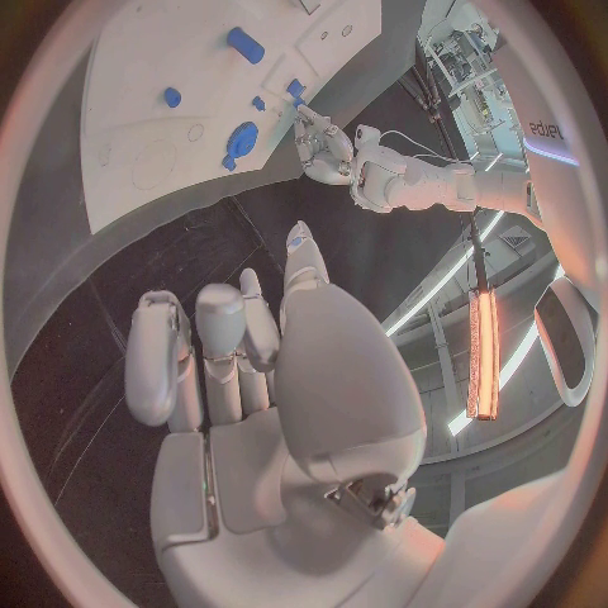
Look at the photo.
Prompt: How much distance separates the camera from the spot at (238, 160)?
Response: Looks like 29.8 cm.

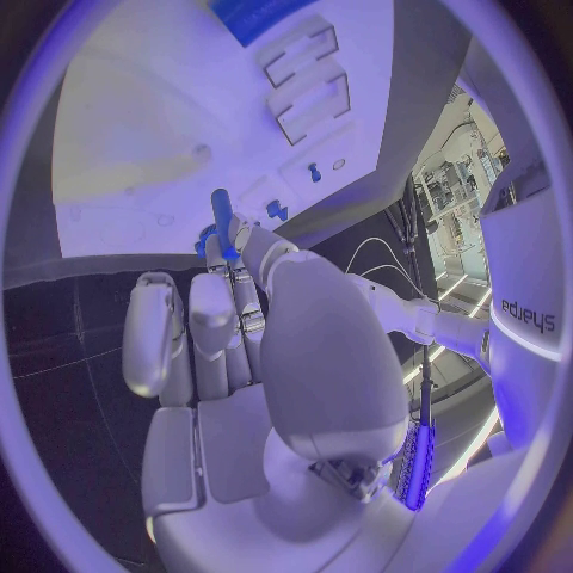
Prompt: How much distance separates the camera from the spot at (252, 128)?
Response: Looks like 12.4 cm.

